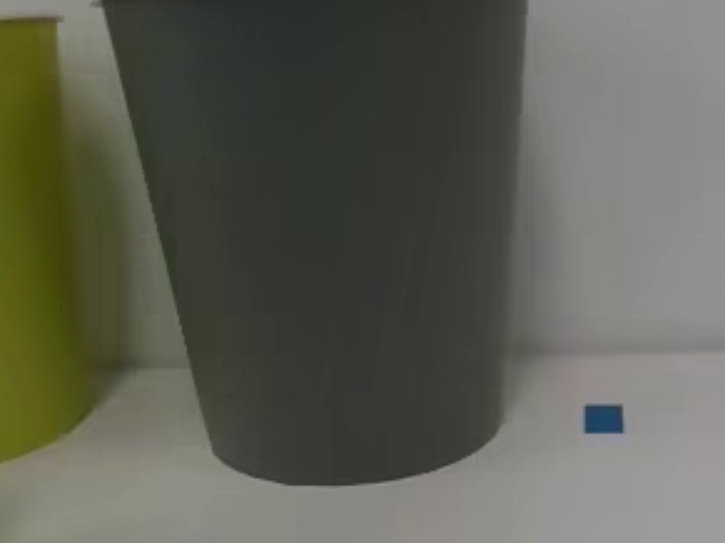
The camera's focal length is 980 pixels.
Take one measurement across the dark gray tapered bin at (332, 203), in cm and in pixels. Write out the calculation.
Real span ≈ 16.3 cm
Opposite edges: (163, 240), (513, 202)
Span in pixels = √((513 − 163)² + (240 − 202)²) = 352 px
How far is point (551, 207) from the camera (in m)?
0.573
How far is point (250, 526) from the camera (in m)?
0.437
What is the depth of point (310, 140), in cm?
39.8
